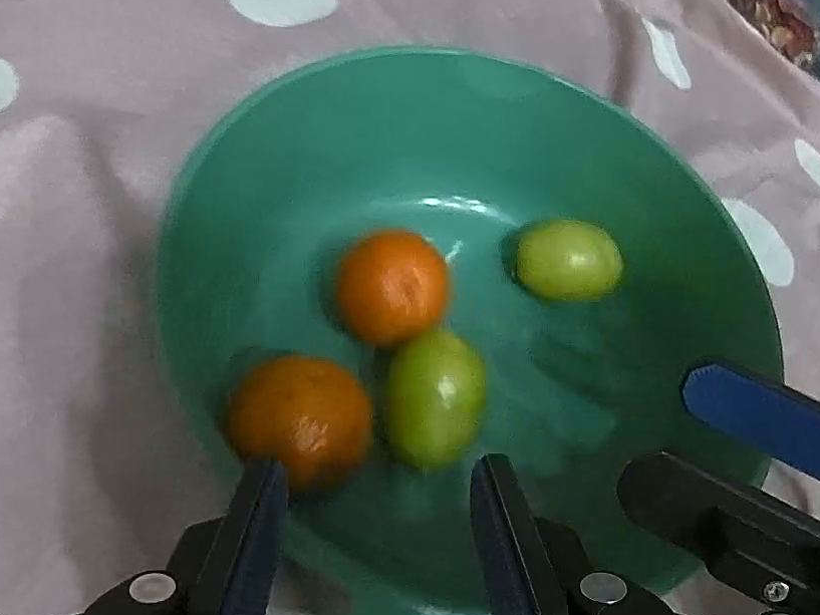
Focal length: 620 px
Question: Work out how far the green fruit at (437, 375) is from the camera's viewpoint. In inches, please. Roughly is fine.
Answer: About 8 inches.

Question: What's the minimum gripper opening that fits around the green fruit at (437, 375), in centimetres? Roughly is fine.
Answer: I'd put it at 3 centimetres.

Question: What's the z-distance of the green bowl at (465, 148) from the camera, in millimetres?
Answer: Maybe 255 millimetres.

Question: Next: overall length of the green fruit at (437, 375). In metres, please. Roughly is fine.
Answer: 0.05 metres end to end.

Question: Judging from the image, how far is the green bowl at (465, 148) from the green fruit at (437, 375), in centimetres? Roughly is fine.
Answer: The distance is about 11 centimetres.

